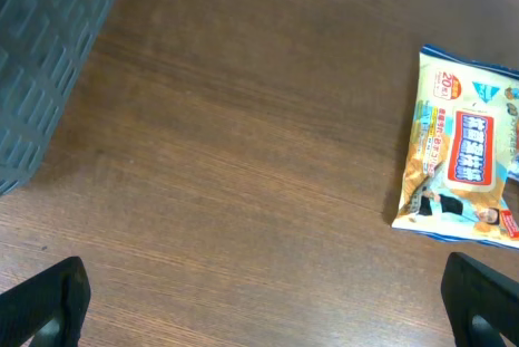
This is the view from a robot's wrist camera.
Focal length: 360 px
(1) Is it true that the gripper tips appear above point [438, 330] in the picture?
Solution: Yes.
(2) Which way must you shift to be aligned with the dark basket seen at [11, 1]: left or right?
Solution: Confirmed: left.
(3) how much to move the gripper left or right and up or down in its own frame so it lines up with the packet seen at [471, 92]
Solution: Move the gripper 23.3 centimeters to the right and 5.2 centimeters down.
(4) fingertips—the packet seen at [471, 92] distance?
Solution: About 40.5 centimeters.
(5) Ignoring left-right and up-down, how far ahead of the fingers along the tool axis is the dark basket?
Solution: Still 12.9 centimeters.
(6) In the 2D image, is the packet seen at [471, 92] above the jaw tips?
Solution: Yes.
